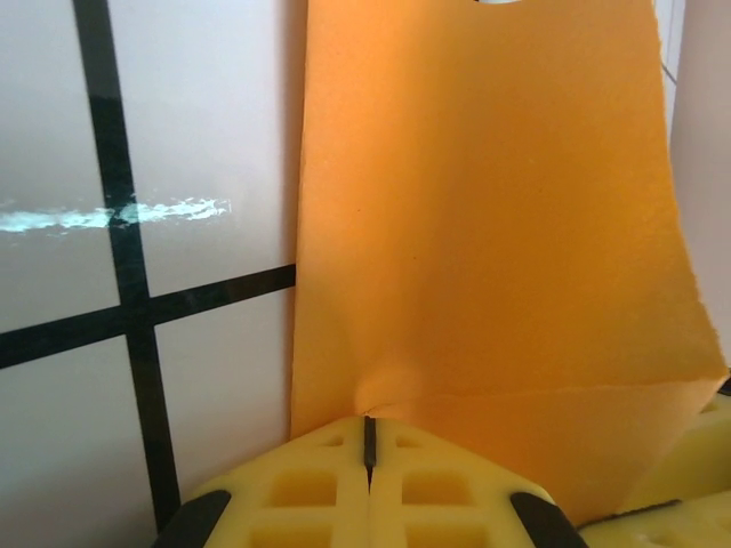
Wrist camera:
Point (x=318, y=45) sits 3.1 in from the camera.
Point (x=414, y=218) sits 3.8 in from the camera.
The distance from the camera to point (x=368, y=256) is 3.6 in.
Measured in 3D, the distance from point (x=706, y=87) to point (x=305, y=476) is 24.2 in.
